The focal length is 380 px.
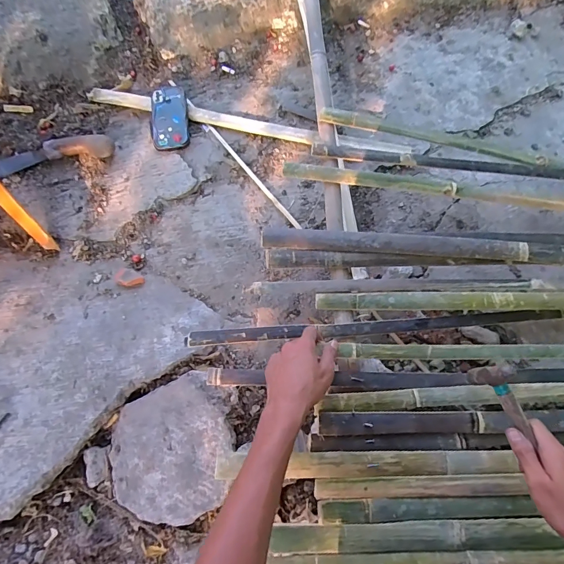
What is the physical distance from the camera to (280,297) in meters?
0.707

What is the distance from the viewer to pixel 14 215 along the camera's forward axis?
73.5 cm

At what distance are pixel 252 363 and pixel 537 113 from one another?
90.1 centimetres

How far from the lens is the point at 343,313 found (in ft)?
2.052

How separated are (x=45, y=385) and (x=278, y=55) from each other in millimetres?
927

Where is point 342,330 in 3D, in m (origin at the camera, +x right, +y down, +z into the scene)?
(0.098, 0.078, 0.605)

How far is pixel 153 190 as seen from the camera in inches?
32.13

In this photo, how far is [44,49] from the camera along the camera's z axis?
0.909 meters

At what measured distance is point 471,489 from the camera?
0.530 m

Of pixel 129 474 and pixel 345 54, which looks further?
pixel 345 54

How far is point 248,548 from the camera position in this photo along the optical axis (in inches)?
14.10

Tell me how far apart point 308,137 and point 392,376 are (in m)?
0.573

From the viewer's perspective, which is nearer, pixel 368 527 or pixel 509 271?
pixel 368 527

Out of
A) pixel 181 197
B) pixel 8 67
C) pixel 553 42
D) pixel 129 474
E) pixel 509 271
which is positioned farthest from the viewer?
pixel 553 42

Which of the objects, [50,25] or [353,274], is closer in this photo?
[353,274]

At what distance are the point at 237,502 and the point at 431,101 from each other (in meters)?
0.942

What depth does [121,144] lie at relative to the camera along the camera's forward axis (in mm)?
880

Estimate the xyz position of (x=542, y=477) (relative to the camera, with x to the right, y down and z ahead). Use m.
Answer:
(0.310, 0.233, 0.447)

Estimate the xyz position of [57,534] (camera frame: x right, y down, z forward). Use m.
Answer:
(-0.321, 0.362, 0.538)

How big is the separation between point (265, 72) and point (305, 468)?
3.005 feet

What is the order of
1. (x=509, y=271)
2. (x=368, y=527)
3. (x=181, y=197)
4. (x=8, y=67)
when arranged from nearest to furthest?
(x=368, y=527) → (x=509, y=271) → (x=181, y=197) → (x=8, y=67)

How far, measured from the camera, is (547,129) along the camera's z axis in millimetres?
893

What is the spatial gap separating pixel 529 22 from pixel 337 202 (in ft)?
2.766
